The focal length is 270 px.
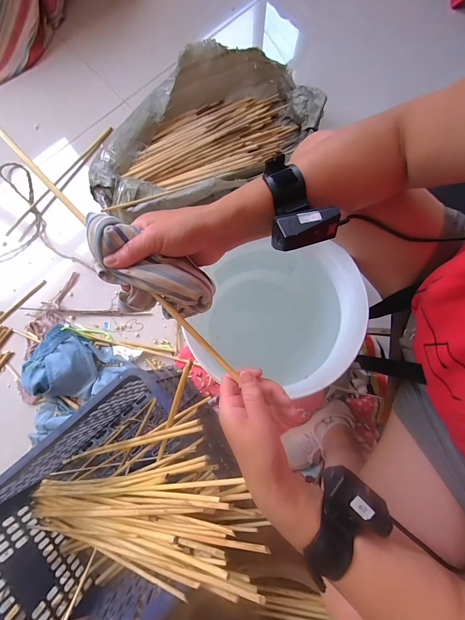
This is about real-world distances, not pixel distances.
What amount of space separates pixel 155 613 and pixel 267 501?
0.393 metres

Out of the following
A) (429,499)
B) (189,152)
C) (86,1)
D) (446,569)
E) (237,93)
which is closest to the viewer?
(446,569)

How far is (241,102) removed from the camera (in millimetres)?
881

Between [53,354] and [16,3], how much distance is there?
3.787 feet

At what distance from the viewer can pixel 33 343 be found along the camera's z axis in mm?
797

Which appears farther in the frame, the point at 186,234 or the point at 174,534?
the point at 174,534

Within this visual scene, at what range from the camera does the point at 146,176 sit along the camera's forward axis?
0.795 m

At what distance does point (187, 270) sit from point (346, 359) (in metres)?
0.280

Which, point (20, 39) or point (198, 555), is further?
point (20, 39)

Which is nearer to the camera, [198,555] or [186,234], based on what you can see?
[186,234]

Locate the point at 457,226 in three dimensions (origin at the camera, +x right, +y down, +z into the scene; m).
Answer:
(0.323, -0.120, 0.377)

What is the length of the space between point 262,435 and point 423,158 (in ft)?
1.028

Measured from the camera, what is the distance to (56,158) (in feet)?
3.429

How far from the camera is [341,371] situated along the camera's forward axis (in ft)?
1.318

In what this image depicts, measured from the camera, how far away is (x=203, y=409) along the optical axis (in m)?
0.730

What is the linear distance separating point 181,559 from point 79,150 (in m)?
1.371

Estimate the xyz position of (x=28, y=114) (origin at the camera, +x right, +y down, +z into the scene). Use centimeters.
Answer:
(-77.0, -74.3, 101.0)

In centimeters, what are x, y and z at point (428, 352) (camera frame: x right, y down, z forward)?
(23.7, 5.0, 32.1)

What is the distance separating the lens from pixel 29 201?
866 millimetres

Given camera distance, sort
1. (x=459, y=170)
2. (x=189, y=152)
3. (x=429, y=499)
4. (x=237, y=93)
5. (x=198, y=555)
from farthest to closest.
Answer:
(x=237, y=93) → (x=189, y=152) → (x=198, y=555) → (x=429, y=499) → (x=459, y=170)

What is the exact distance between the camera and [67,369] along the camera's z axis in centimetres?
72.9

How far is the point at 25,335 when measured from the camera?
2.613 feet

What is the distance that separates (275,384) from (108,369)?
619 millimetres
